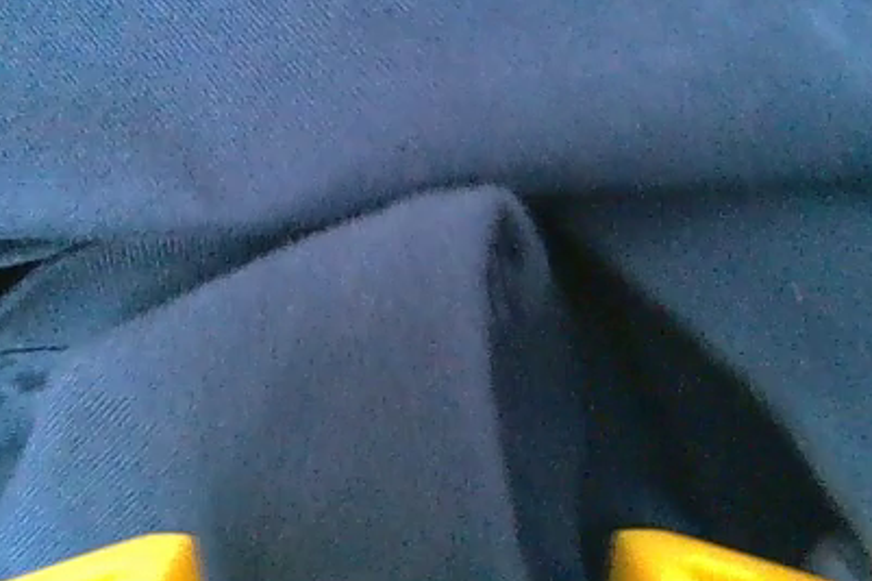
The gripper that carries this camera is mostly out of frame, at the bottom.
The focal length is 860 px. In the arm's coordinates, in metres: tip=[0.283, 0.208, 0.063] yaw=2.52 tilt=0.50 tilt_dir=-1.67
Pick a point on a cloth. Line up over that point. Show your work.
Cloth: pixel (451, 164)
Spot straight below the gripper: (403, 577)
Offset right in the picture ≈ 0.006 m
Offset up in the picture ≈ 0.045 m
Picture right, in the arm's axes = (cos(yaw), sin(yaw)) = (cos(2.52), sin(2.52)) = (-0.813, 0.582)
Picture up, in the arm's axes = (-sin(yaw), cos(yaw)) = (-0.582, -0.813)
Move = offset right * picture right + offset up * picture up = 0.006 * (-0.813, 0.582) + 0.045 * (-0.582, -0.813) = (-0.031, -0.033) m
Goal = tip + move = (0.283, 0.208) + (-0.031, -0.033) = (0.252, 0.175) m
Distance to move = sqrt((-0.031)^2 + (-0.033)^2) = 0.045 m
Lined up already (within 0.02 m)? 0.045 >= 0.02, so no
